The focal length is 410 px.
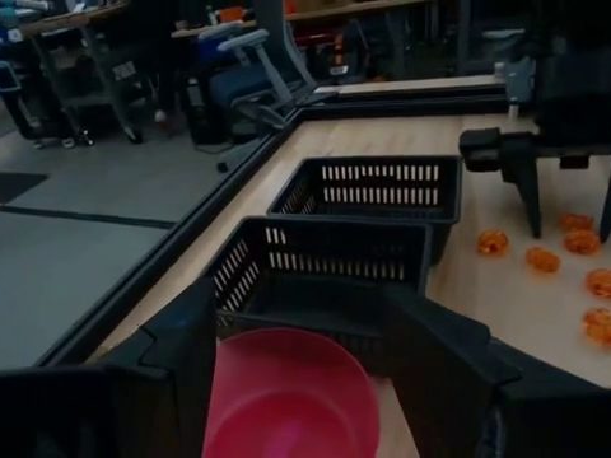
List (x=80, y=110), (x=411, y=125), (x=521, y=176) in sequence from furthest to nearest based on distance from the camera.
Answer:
(x=80, y=110)
(x=411, y=125)
(x=521, y=176)

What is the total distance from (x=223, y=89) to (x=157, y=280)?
2076mm

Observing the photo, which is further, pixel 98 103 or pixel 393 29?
pixel 98 103

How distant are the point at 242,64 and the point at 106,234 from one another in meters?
1.206

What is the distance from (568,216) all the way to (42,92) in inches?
162.22

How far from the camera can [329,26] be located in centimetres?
252.4

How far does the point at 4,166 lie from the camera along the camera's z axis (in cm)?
341.7

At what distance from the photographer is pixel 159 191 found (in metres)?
2.459

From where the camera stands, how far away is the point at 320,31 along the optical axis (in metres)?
2.561

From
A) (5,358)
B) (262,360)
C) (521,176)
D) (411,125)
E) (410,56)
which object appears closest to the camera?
(262,360)

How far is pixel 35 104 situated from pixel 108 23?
95.3 centimetres

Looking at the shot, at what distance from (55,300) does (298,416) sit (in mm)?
1809

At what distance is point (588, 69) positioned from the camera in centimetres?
31.8

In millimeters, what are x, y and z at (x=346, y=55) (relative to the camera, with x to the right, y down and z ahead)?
(228, -973, 2326)

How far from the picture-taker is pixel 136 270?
37.8 cm

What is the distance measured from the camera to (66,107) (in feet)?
10.972

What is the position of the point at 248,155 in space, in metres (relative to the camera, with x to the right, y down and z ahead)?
(-0.078, -0.100, 0.562)

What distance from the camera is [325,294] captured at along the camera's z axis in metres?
0.335

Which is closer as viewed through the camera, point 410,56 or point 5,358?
point 5,358

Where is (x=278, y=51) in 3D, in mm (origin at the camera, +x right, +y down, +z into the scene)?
(-140, -891, 2067)

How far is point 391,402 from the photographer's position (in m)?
0.244

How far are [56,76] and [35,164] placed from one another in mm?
750

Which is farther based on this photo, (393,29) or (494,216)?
(393,29)
